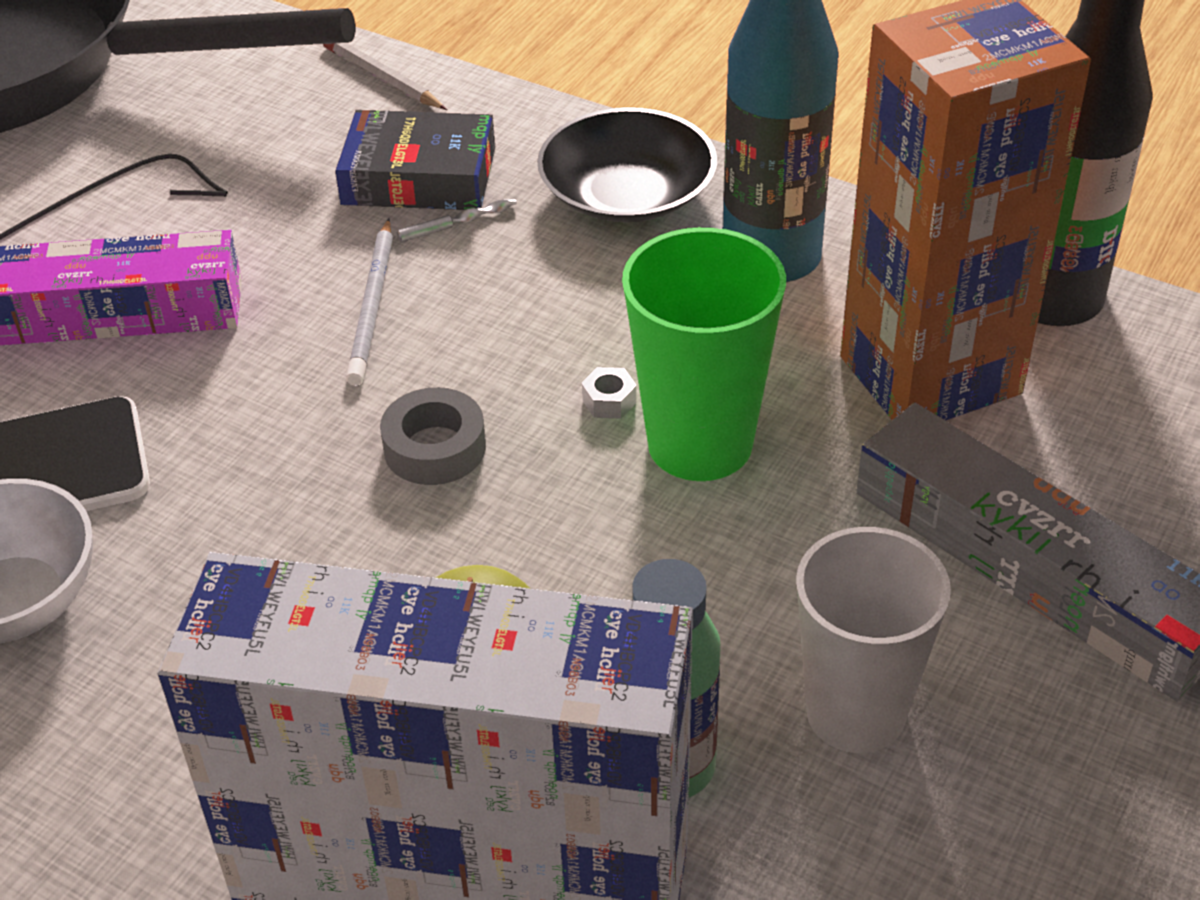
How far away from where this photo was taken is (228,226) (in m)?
1.082

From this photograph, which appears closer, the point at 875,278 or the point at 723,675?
the point at 723,675

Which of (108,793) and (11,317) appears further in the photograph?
(11,317)

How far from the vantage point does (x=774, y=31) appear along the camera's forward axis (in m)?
0.923

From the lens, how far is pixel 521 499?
0.914 meters

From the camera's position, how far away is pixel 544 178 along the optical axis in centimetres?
106.8

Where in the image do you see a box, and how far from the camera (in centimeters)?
(416, 160), 108.0 centimeters

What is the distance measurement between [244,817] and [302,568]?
0.353ft

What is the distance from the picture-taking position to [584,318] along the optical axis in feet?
3.325

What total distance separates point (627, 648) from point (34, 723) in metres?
0.335

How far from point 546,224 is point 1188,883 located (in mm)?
540

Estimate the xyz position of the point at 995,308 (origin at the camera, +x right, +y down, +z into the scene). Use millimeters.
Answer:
(202, -72, 901)

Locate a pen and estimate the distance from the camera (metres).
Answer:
(369, 306), 1.011 metres

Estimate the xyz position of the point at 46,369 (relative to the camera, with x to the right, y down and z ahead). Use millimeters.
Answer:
(-312, -45, 993)

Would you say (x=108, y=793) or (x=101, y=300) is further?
(x=101, y=300)

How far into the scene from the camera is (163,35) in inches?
45.30

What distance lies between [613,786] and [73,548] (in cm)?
36.7

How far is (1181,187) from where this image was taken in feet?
8.090

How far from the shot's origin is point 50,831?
2.555 feet
